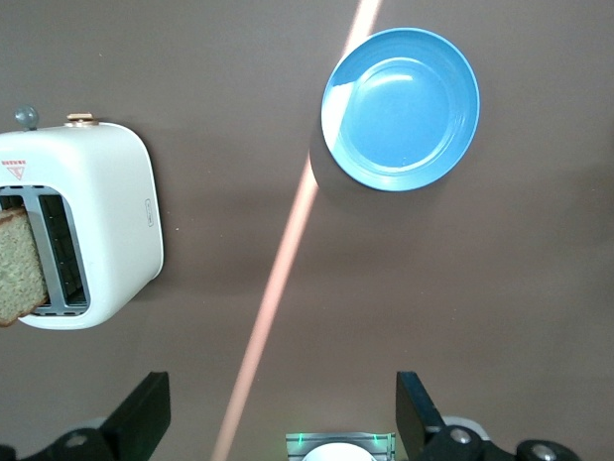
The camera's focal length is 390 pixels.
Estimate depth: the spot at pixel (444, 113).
The spot at pixel (444, 113) sits about 496mm away.
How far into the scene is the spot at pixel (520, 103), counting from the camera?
Estimated at 498mm.
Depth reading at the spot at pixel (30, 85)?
511mm, roughly.
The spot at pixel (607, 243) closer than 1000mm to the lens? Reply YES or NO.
YES
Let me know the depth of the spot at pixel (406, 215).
Roughly 550mm.
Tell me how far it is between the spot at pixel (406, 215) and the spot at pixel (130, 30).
I'd say 439mm.
